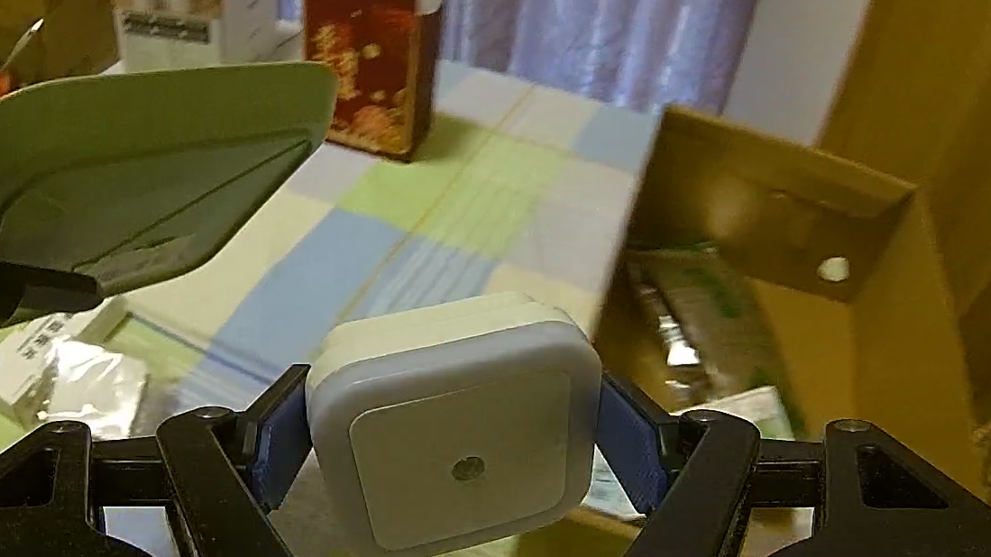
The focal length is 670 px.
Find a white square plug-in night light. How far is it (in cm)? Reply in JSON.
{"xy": [454, 444], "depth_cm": 12.3}
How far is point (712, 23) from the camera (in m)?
1.395
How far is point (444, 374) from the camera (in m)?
0.118
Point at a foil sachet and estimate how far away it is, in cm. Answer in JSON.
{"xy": [85, 381], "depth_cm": 34.4}
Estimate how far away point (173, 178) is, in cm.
15.2
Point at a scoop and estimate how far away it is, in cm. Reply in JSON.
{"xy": [125, 175], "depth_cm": 14.1}
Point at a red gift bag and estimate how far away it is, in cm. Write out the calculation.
Location: (368, 66)
Endpoints: (305, 58), (434, 72)
Apparent span = √((434 − 305)² + (72 − 58)²) = 130 px
Real span ≈ 11.0 cm
Distance = focal length × real span ÷ apparent span = 670 × 11.0 ÷ 130 = 56.7 cm
